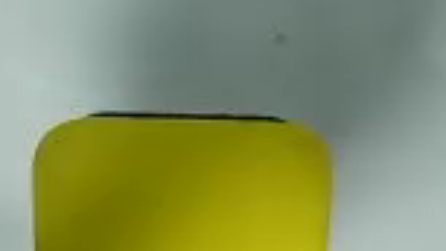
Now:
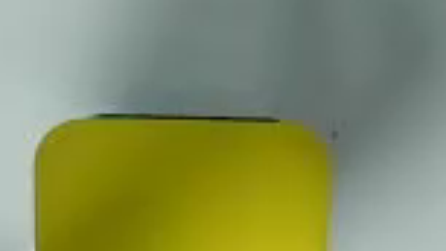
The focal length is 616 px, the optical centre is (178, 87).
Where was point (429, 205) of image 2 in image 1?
[428, 164]
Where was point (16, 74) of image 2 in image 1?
[16, 54]
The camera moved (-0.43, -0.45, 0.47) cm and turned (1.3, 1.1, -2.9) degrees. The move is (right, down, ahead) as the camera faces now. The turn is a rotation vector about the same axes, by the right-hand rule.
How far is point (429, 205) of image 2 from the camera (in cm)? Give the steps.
Match in image 1: (428, 164)
Lens distortion: too large to triangulate
Estimated depth ~ 17.3 cm
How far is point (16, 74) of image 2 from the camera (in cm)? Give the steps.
Match in image 1: (16, 54)
Lens distortion: too large to triangulate
Estimated depth ~ 17.3 cm
